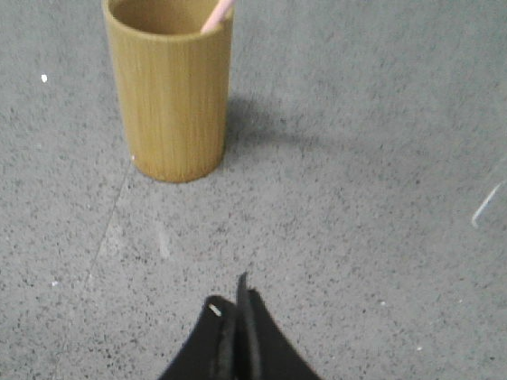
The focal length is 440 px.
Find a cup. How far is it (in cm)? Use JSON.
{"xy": [171, 67], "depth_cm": 26.9}
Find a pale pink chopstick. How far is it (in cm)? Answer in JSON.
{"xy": [215, 17], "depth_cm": 26.6}
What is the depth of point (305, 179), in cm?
36.6
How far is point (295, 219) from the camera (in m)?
0.341
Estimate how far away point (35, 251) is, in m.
0.316
